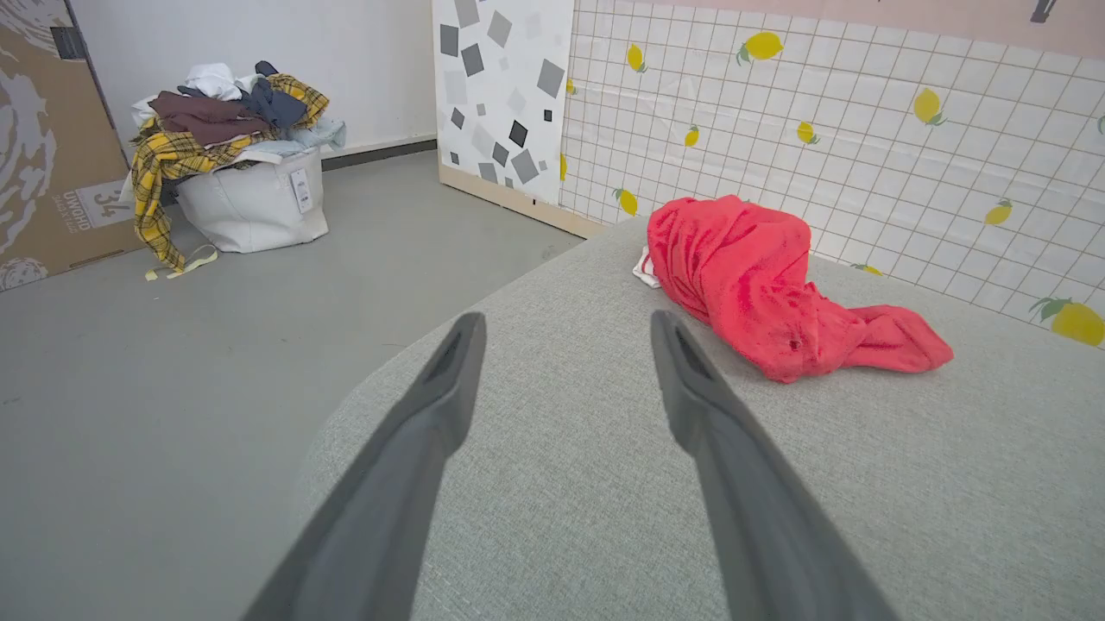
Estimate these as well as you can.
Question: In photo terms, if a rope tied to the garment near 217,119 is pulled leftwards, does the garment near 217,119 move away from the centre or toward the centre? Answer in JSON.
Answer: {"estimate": "away from the centre"}

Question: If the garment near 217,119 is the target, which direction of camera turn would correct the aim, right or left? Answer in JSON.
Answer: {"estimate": "left"}

